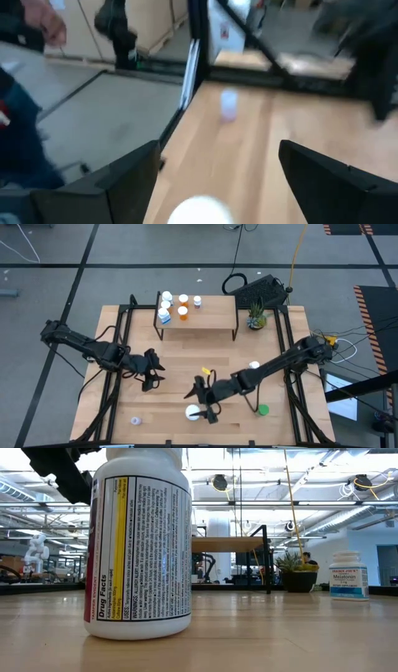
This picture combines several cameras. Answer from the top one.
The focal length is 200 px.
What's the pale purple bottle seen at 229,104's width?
32 mm
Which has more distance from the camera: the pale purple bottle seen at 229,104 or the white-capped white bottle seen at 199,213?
the pale purple bottle
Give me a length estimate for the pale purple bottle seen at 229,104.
69 mm
